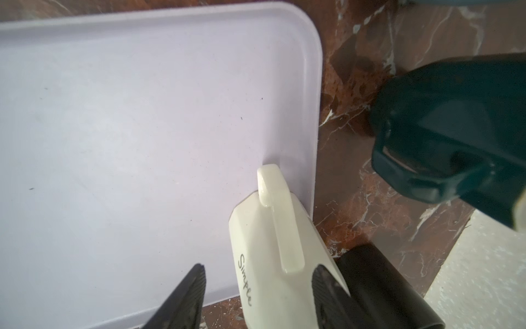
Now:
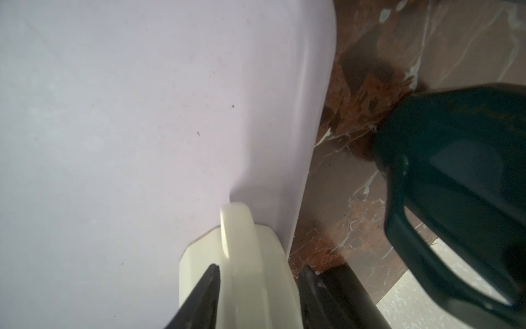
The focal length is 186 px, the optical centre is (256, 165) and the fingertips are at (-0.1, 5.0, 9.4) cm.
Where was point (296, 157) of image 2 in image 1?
[308, 131]
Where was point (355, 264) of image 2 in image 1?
[382, 245]
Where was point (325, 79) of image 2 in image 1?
[318, 73]
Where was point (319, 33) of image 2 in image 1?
[311, 46]
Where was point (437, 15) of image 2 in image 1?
[397, 21]
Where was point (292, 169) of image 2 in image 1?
[306, 141]
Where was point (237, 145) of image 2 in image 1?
[265, 125]
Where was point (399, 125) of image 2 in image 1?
[383, 100]
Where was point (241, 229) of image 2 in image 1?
[273, 175]
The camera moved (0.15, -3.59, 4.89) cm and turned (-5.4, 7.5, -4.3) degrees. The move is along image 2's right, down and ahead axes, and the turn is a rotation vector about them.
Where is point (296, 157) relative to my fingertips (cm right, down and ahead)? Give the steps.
Same point in image 1: (308, 131)
Lens distortion: small
Corrected for the turn = (308, 131) rotated by (5.4, -7.5, 4.3) degrees = (286, 117)
Shift in y = 117 − 157 = -40 px
Pixels from centre = 117 − 165 = -48 px
Depth = (focal length × move down − pixels from centre × move ahead) / shift = (186 × (-3.59) − (-48) × 4.89) / (-40) = (-667.74 − (-234.72)) / (-40) = -433.02 / (-40) = 10.8 cm
Right of the camera = (x − centre x) × depth / focal length = (296 − 256) × 10.8 / 186 = 2.3 cm
Down from the camera = (y − centre y) × depth / focal length = (157 − 165) × 10.8 / 186 = -0.5 cm
Offset = (right, down, depth) − fingertips = (2.3, -0.5, 10.8) − (-0.1, 5.0, 9.4) = (2.4, -5.5, 1.4) cm
Between the fingers? no
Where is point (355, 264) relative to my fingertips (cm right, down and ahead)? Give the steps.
Same point in image 1: (382, 245)
Lens distortion: small
Corrected for the turn = (382, 245) rotated by (5.4, -7.5, 4.3) degrees = (341, 227)
Shift in y = 227 − 264 = -37 px
Pixels from centre = 227 − 165 = 62 px
Depth = (focal length × move down − pixels from centre × move ahead) / shift = (186 × (-3.59) − 62 × 4.89) / (-37) = (-667.74 − 303.18) / (-37) = -970.92 / (-37) = 26.2 cm
Right of the camera ≈ 14.1 cm
Down from the camera ≈ 13.1 cm
Offset = (right, down, depth) − fingertips = (14.1, 13.1, 26.2) − (-0.1, 5.0, 9.4) = (14.2, 8.1, 16.8) cm
Between the fingers? no
